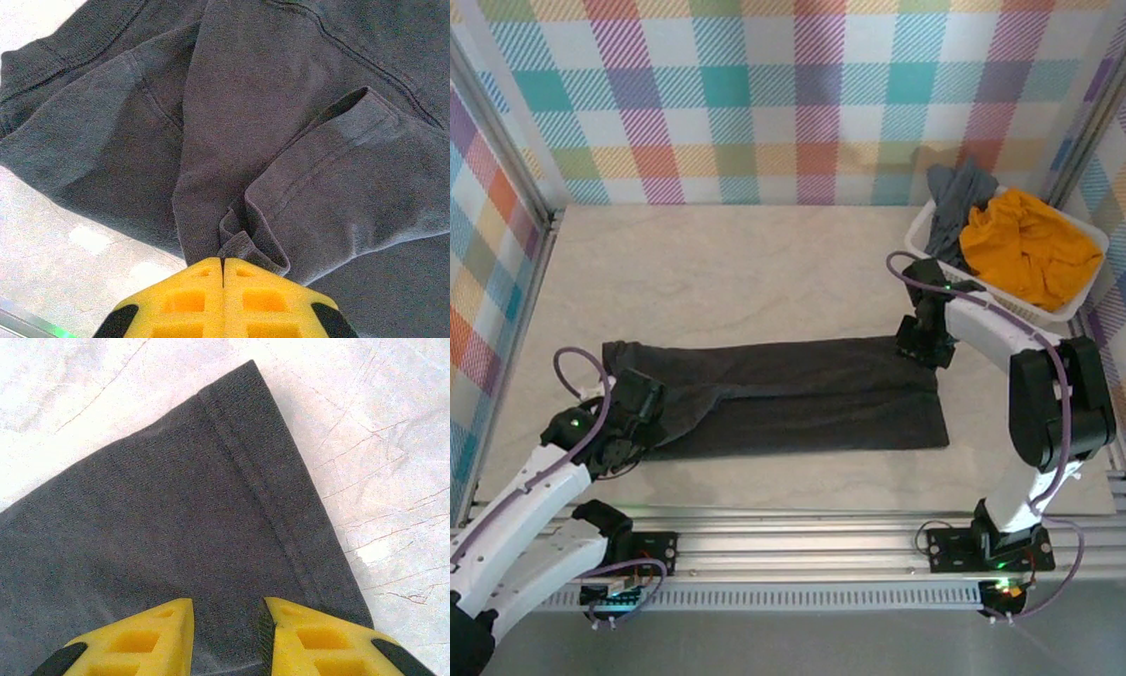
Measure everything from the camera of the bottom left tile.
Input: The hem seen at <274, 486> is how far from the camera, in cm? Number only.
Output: 10.8
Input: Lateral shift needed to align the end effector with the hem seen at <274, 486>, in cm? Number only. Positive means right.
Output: +1.9
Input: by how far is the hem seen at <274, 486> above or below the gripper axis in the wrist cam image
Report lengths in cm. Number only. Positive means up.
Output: +3.3
